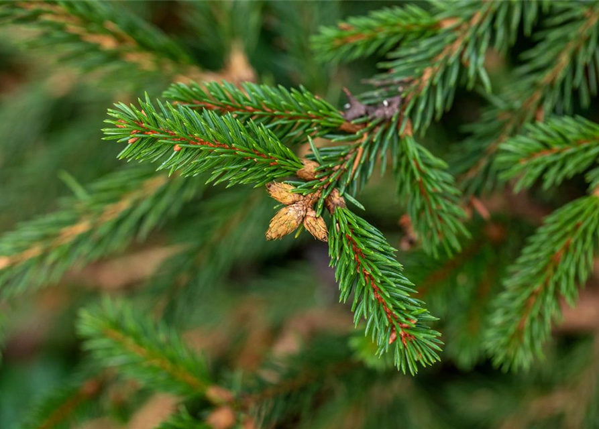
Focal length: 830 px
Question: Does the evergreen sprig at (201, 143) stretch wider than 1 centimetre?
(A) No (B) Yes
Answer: (B) Yes

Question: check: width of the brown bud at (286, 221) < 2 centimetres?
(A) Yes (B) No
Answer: (A) Yes

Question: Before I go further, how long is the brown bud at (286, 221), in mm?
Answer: 18 millimetres.

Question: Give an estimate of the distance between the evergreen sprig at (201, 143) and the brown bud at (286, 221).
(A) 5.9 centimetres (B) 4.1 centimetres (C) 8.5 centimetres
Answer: (B) 4.1 centimetres

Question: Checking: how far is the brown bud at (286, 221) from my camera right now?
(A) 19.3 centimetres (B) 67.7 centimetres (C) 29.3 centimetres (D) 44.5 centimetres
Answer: (C) 29.3 centimetres

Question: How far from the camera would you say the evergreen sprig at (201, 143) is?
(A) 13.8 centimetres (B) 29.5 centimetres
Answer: (B) 29.5 centimetres

